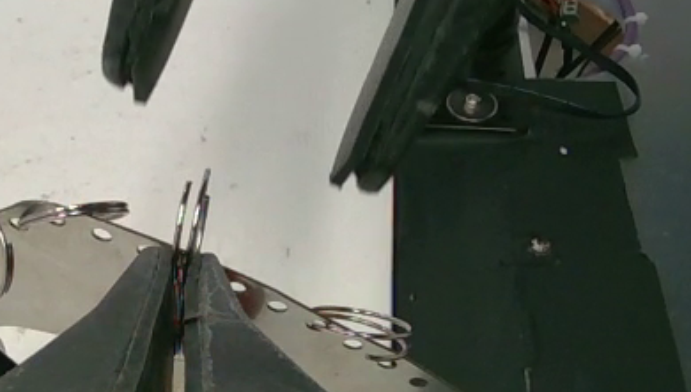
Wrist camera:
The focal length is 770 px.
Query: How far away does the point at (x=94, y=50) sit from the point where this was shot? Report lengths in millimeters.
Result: 531 millimeters
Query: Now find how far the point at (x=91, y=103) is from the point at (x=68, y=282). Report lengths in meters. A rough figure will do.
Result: 0.38 meters
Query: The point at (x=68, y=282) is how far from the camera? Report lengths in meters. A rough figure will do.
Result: 0.15 meters
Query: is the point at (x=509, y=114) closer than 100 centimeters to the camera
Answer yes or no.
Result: yes
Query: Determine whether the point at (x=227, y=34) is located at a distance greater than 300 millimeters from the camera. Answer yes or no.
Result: yes
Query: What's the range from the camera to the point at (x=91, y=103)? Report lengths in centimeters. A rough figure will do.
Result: 50 centimeters
